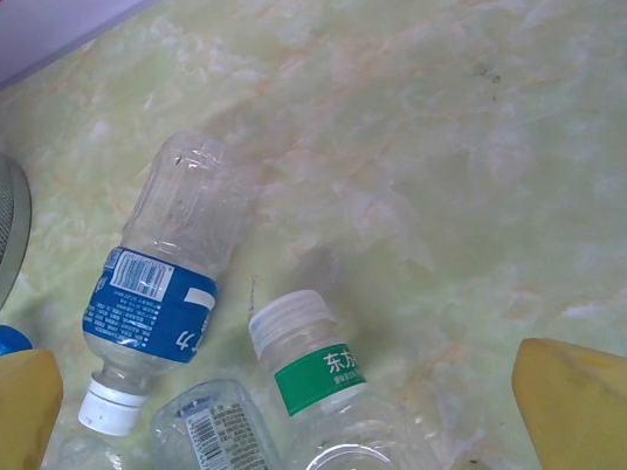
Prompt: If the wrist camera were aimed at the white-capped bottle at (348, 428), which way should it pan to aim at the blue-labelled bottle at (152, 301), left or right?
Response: left

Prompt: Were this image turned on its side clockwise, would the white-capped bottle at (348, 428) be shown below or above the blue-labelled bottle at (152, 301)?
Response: below

